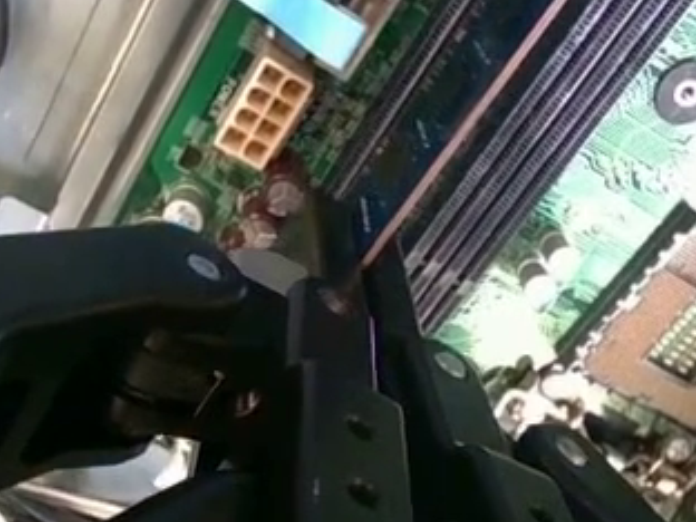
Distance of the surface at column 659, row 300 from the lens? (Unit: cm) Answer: about 18.6 cm
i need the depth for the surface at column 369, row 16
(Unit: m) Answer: about 0.148 m
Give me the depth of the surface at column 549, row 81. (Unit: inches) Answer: about 6.2 in
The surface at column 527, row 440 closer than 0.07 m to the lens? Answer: no
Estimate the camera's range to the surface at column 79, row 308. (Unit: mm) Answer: about 90 mm
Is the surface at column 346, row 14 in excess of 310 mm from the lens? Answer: no
